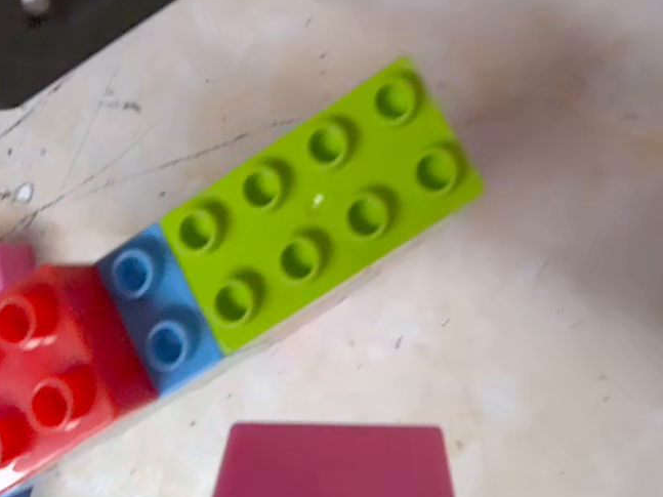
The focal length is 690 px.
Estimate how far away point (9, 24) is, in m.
0.123
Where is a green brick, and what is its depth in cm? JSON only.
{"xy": [369, 171], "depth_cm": 14.0}
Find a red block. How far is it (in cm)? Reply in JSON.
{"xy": [35, 372], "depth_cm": 13.2}
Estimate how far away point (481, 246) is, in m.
0.213
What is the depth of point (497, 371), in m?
0.208
